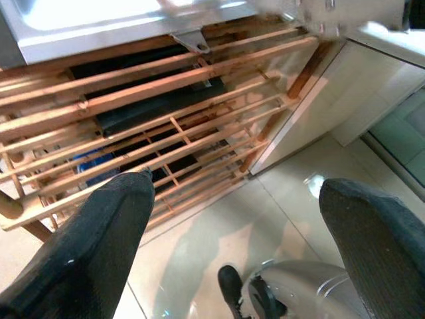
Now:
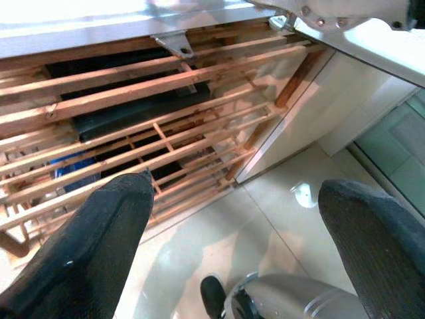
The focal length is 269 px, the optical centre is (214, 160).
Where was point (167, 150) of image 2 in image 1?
[184, 143]
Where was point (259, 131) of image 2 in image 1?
[272, 123]
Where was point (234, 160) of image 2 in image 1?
[248, 152]
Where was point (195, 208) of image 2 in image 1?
[211, 200]
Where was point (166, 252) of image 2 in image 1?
[183, 244]
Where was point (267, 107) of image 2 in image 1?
[280, 98]
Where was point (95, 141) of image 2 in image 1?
[116, 137]
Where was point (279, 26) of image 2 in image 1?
[290, 18]
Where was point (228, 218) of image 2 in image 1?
[243, 209]
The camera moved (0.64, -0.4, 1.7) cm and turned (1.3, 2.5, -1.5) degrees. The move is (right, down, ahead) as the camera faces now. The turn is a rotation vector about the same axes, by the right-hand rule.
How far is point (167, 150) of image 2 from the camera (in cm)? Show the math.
Same point in image 1: (184, 143)
Lens distortion: small
Without the rotation = (184, 143) rotated by (-1.3, -2.5, 1.5) degrees = (172, 148)
Shift in x = 172 - 167 = 5 px, too small to triangulate
Depth by eye ≈ 47.6 cm
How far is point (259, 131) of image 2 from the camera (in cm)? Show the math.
Same point in image 1: (272, 123)
Lens distortion: small
Without the rotation = (272, 123) rotated by (-1.3, -2.5, 1.5) degrees = (261, 131)
Shift in x = 261 - 259 = 2 px, too small to triangulate
Depth by eye ≈ 71.5 cm
